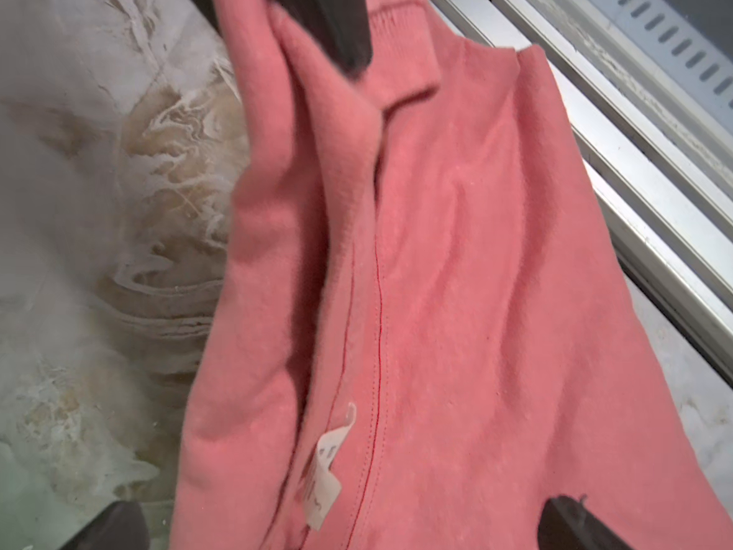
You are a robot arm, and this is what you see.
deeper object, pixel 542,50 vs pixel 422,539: pixel 542,50
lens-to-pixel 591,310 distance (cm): 21.6
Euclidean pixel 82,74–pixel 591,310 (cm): 30.5
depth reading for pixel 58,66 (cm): 23.6
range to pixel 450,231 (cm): 22.1
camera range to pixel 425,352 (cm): 20.3
